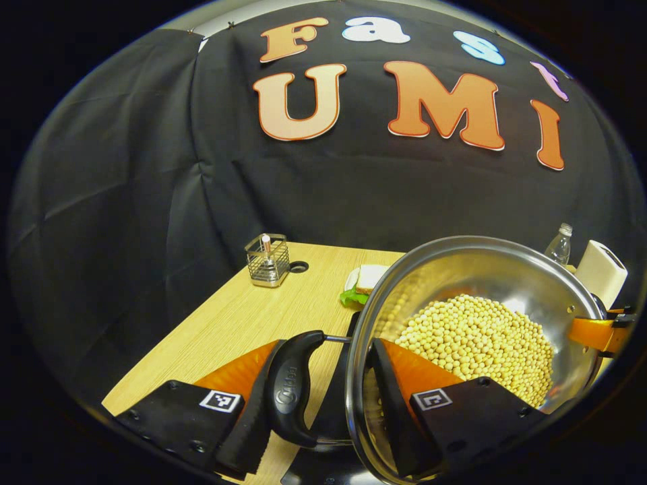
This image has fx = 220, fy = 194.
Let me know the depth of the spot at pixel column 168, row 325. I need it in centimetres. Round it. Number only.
52
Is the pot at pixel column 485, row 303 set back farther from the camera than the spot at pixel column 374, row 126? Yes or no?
No.
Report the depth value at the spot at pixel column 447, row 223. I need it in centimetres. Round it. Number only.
54
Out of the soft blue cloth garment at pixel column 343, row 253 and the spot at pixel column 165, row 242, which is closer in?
Not visible.
